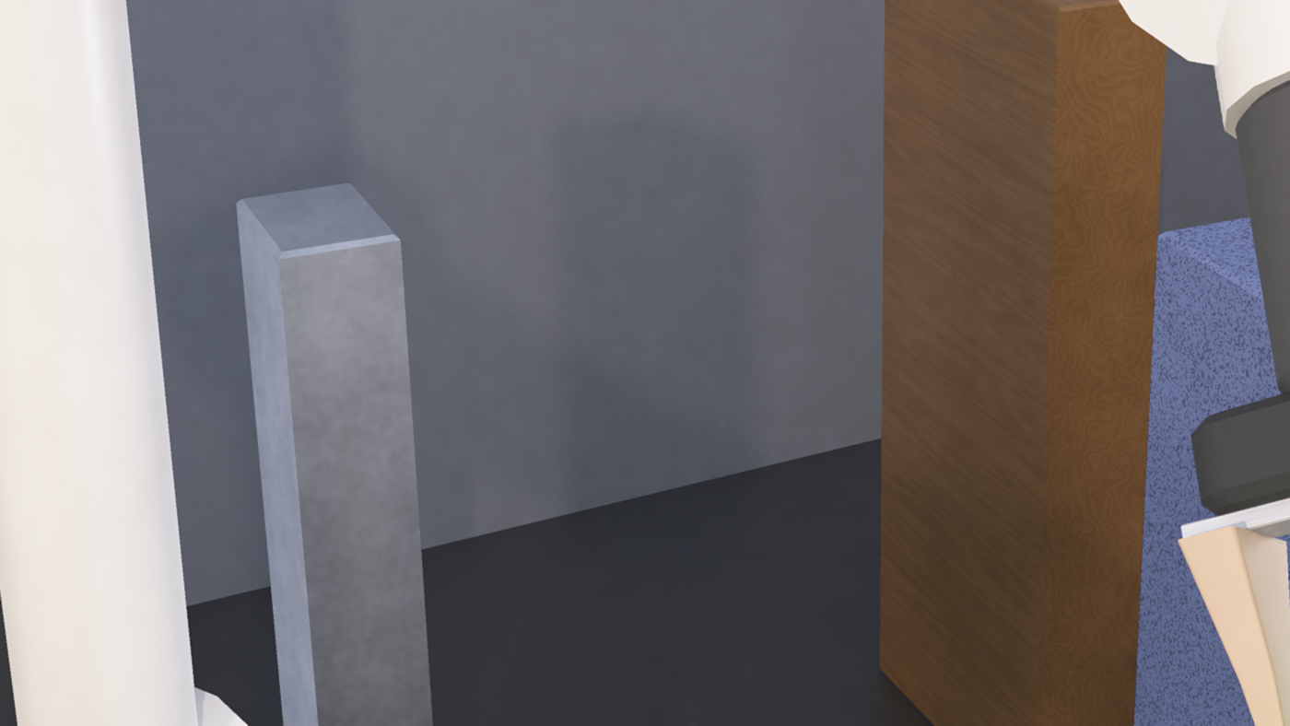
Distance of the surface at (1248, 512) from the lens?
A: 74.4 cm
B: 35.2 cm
A: 74.4 cm
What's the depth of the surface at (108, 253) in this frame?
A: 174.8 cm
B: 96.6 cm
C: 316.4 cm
B: 96.6 cm
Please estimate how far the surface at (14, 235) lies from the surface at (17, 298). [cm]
2.3 cm
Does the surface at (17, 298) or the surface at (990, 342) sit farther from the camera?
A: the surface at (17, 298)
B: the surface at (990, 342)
B: the surface at (990, 342)
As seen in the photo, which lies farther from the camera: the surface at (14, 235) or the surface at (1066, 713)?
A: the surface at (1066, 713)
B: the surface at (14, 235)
A: the surface at (1066, 713)
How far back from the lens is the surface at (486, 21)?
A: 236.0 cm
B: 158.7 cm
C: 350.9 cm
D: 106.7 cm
C: 350.9 cm
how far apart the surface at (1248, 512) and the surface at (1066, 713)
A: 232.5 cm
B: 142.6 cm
A: 232.5 cm
